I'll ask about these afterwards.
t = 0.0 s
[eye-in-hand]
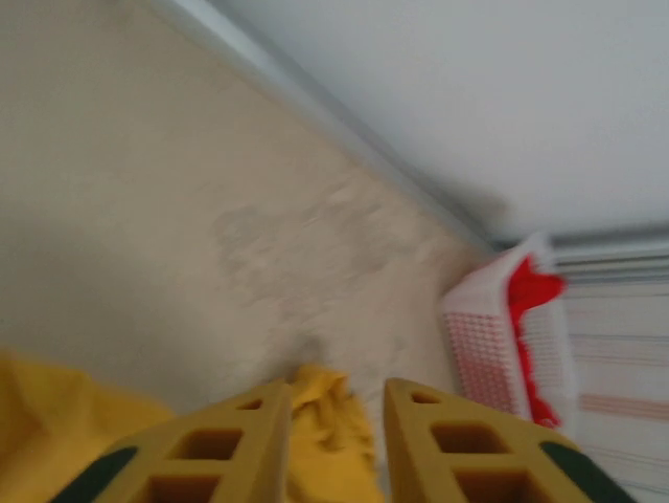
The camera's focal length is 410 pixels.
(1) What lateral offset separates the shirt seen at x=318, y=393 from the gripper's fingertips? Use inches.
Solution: left: 0.5 inches
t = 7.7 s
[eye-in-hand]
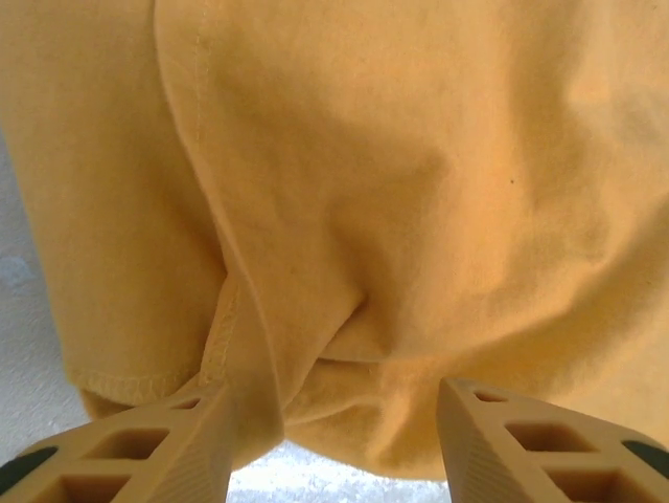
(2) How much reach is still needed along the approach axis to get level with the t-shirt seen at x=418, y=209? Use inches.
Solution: 1.5 inches
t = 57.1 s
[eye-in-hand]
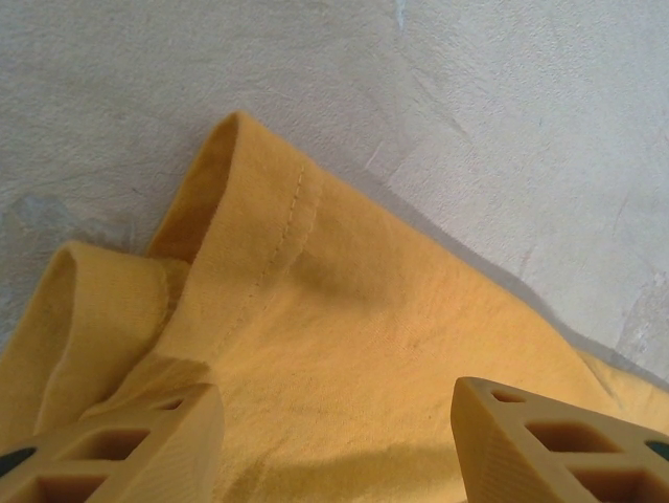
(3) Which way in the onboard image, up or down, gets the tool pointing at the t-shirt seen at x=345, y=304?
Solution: up
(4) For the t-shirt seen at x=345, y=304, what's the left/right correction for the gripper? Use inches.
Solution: right: 0.1 inches
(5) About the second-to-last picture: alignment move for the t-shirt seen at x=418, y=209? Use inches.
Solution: right: 0.9 inches / up: 1.3 inches
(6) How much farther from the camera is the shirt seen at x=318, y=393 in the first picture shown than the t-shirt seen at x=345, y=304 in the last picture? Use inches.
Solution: 9.6 inches
